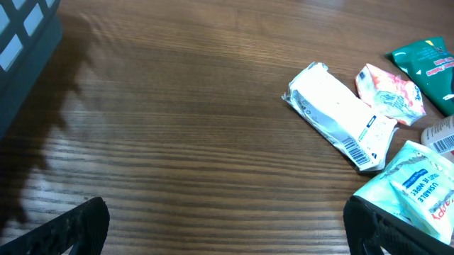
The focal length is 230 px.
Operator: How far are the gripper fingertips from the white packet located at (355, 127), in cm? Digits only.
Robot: 19.6
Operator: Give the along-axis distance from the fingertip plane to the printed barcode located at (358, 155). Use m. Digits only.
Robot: 0.125
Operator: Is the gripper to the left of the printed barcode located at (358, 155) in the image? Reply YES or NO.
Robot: YES
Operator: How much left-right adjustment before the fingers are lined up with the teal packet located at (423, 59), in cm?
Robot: 29.0 right
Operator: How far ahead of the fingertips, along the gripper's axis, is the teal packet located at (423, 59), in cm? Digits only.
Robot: 27.8
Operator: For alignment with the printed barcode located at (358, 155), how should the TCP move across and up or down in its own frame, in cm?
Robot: 13.2 right / 5.4 down
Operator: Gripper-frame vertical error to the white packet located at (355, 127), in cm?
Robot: 3.2 down
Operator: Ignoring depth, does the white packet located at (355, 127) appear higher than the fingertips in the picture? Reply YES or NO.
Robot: YES
